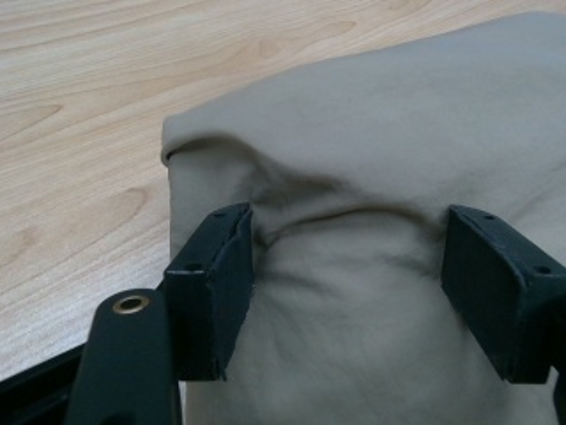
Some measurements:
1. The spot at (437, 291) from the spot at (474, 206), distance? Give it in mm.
About 29 millimetres.
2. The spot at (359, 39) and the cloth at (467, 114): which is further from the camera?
The spot at (359, 39).
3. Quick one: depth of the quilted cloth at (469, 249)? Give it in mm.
Not visible.
